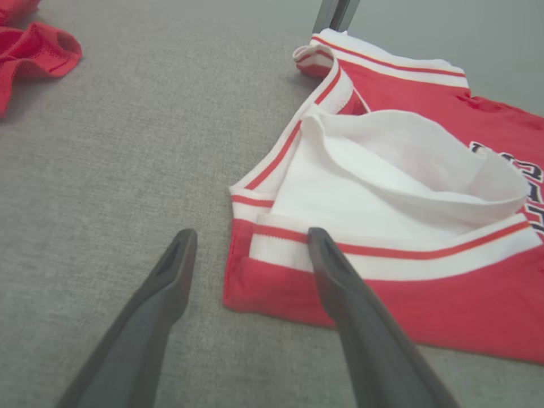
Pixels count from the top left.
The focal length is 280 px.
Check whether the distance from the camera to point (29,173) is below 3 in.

no

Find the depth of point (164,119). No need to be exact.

Somewhere near 15 cm.

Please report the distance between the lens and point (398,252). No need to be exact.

Its depth is about 12 cm.

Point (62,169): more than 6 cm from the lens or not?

yes

